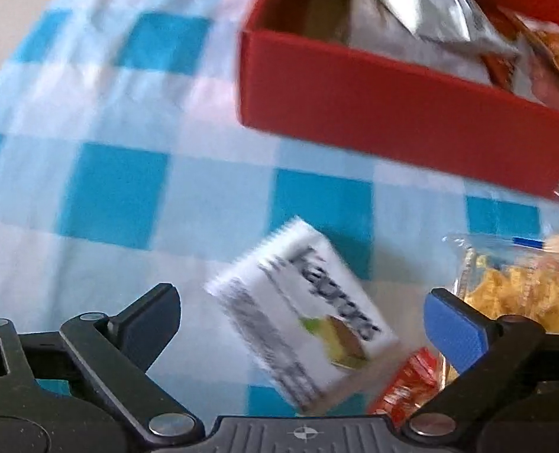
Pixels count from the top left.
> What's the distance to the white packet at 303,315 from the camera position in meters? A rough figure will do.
0.19
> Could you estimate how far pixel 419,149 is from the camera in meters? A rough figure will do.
0.23
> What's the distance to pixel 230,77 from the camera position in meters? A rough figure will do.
0.26
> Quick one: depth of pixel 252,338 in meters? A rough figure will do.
0.19
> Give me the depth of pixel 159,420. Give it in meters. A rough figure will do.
0.06
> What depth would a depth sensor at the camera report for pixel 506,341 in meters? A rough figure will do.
0.09
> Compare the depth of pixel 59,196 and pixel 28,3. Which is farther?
pixel 28,3
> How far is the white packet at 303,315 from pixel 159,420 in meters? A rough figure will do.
0.13
